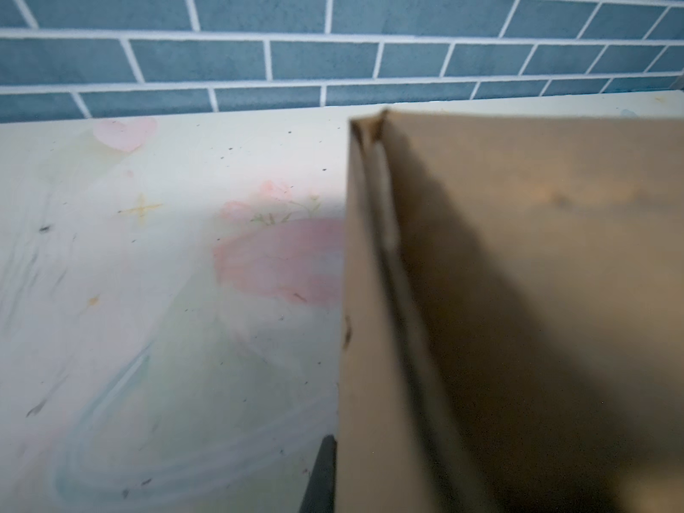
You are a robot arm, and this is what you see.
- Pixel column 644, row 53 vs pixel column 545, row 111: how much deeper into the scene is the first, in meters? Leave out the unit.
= 0.07
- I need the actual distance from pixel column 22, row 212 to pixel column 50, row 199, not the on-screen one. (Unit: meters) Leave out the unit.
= 0.02
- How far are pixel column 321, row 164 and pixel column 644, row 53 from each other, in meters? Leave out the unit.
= 0.55
